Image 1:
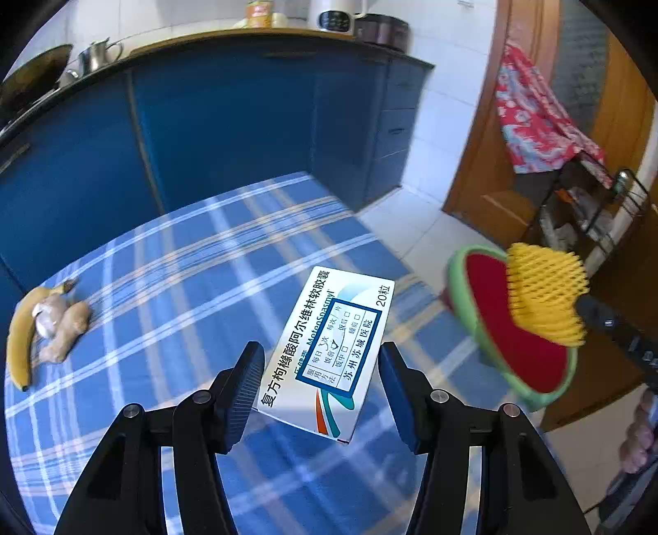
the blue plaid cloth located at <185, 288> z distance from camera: 21.5 cm.
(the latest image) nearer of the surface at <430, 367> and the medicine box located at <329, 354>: The medicine box located at <329, 354>.
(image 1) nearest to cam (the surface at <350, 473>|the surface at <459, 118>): The surface at <350, 473>.
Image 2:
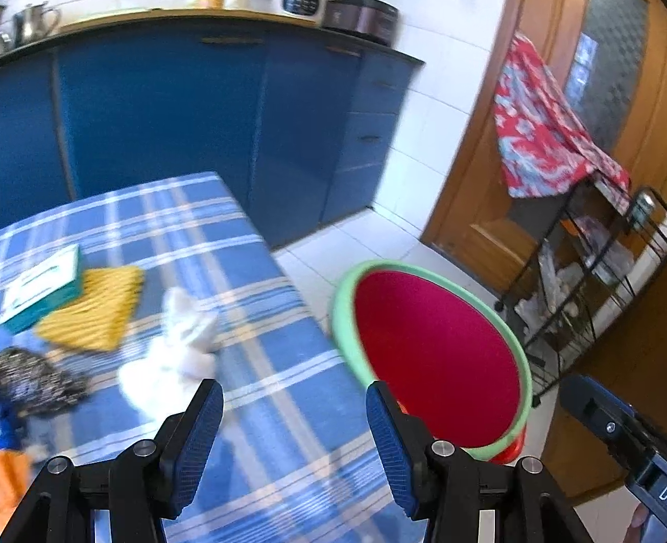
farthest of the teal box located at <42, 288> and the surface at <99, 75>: The surface at <99, 75>.
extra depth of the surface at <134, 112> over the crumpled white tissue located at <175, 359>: 30.6 cm.
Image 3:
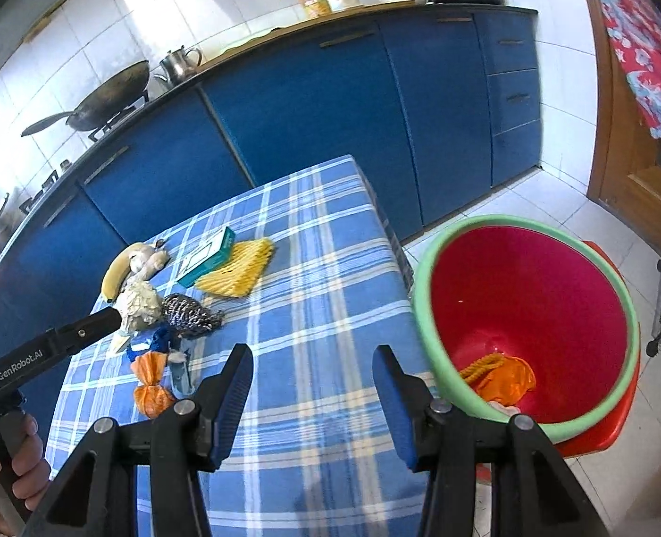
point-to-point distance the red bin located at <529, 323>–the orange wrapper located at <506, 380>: 9.2 cm.
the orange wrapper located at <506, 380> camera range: 35.7 cm.
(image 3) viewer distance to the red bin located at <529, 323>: 34.8 cm.
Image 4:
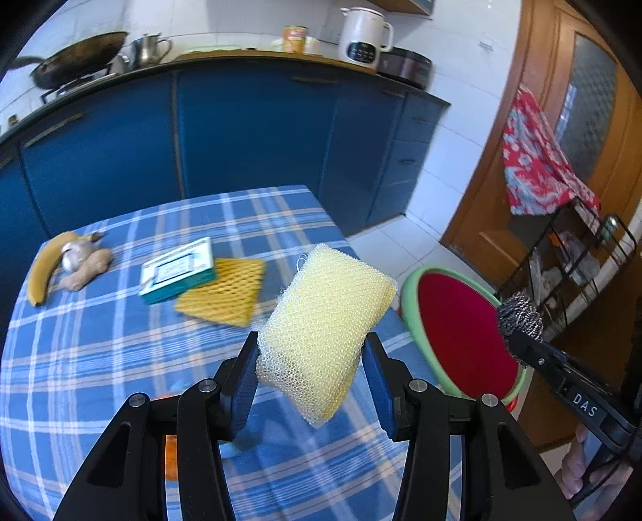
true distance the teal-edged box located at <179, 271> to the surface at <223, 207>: 16.6 cm.
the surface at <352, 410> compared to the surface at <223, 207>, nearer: The surface at <352, 410>.
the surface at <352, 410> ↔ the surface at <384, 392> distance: 13.4 cm.
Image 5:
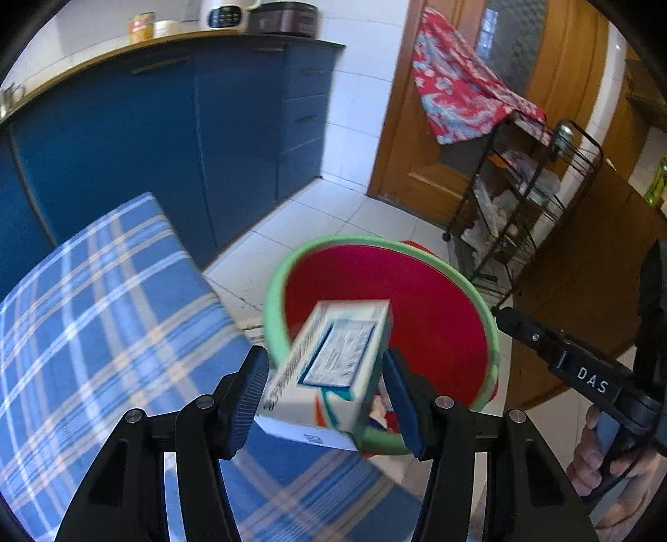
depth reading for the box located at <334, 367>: 11.7 cm.
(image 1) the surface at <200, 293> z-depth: 21.3 cm.
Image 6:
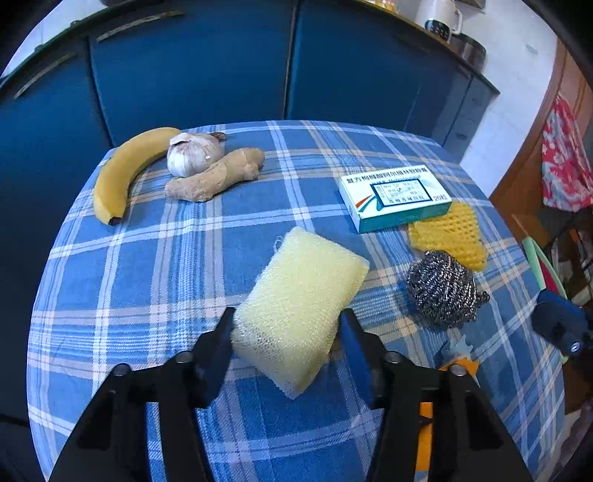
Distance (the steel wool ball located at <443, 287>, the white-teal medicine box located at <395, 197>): 8.3 cm.
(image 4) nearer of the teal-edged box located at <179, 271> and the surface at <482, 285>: The teal-edged box located at <179, 271>.
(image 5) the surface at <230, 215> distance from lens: 87.9 cm.
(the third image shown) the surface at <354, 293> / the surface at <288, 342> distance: 7.3 cm.
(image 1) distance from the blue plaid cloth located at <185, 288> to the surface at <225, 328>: 6.2 cm.
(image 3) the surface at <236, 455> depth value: 18.3 cm.
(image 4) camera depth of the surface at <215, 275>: 23.4 cm.
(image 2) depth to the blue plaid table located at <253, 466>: 15.7 cm.
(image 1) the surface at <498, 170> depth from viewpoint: 94.0 cm.
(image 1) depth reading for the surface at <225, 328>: 19.5 cm.
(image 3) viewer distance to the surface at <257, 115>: 59.7 cm.
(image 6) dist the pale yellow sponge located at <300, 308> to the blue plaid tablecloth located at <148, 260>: 11.3 cm.
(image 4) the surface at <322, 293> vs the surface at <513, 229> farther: The surface at <513, 229>.
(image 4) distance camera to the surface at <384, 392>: 7.6 cm.
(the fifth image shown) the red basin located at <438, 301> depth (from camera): 32.1 cm.
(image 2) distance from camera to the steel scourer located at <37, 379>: 12.2 cm.
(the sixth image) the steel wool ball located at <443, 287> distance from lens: 10.9 cm.
